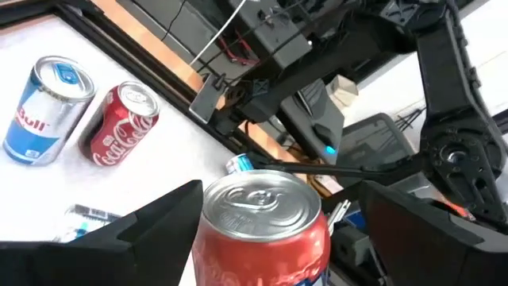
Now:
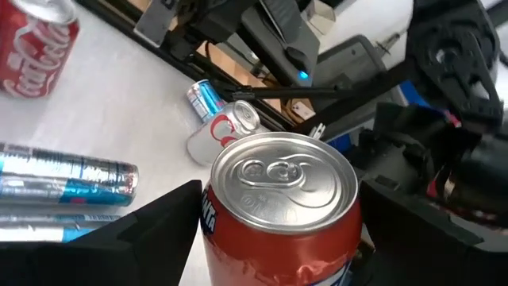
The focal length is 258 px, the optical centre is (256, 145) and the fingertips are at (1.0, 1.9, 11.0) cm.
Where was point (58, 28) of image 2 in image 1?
[146, 119]
